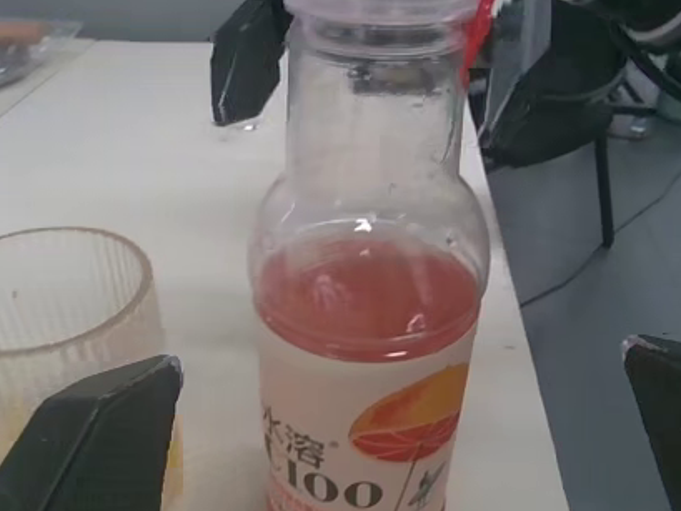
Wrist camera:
Is the spot at (x=530, y=92) or is the spot at (x=300, y=200) the farther one from the camera? Reply in plain English.
The spot at (x=530, y=92) is the farther one.
In this picture, how far from the camera is the spot at (x=418, y=388), in cm? Reply in plain English.
It's about 16.7cm away.
At what distance from the camera does the spot at (x=323, y=17) appear, in cm? Reply in plain English.
Roughly 13.5cm.
Where along the depth axis is the spot at (x=160, y=426), counting from the camera, in cm? Reply in plain English.
That's 8.9cm.
Nearer to camera: the spot at (x=330, y=265), or the spot at (x=596, y=4)? Reply in plain English.
The spot at (x=330, y=265), I think.
What's the length of the vector from the spot at (x=530, y=92) to the spot at (x=596, y=4), in cm? Reply in plain English.
13.6cm
